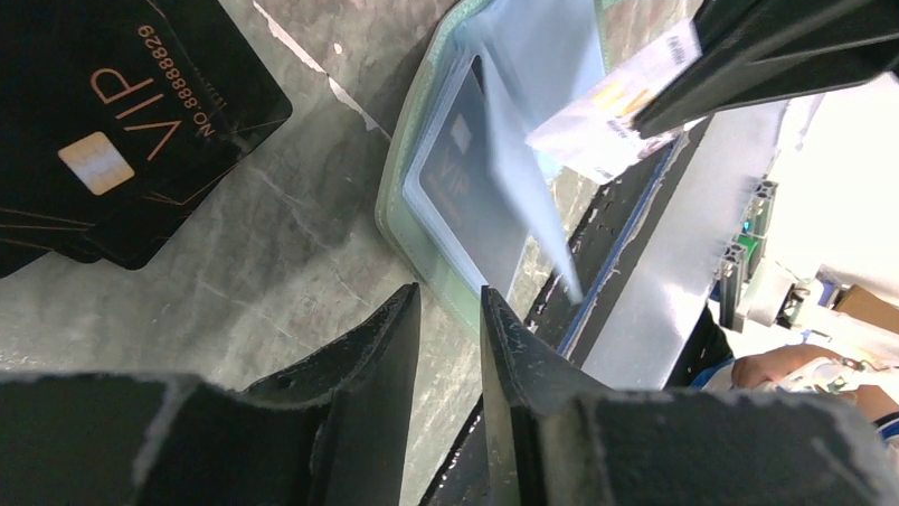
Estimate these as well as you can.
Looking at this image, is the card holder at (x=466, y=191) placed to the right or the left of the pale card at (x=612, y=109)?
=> left
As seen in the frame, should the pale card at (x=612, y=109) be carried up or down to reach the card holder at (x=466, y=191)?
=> down
